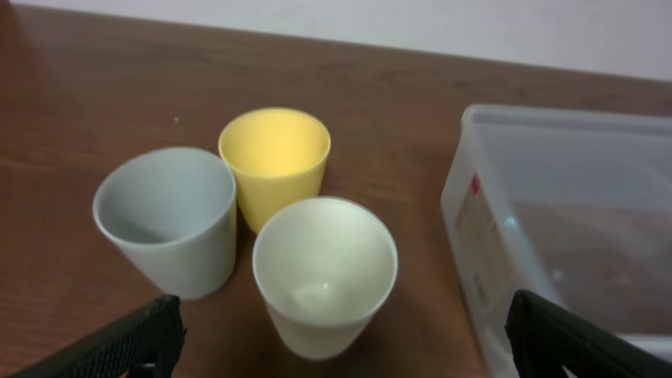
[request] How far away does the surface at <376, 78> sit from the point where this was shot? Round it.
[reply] 48 cm.
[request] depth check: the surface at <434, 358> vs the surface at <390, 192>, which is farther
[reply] The surface at <390, 192>.
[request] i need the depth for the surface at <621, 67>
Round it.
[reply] 54 cm.
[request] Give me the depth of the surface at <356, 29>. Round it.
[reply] 53 cm.
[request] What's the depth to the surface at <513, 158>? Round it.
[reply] 29 cm.
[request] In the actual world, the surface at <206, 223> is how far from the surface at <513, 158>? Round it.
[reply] 26 cm.
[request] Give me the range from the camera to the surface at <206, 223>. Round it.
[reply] 26 cm.
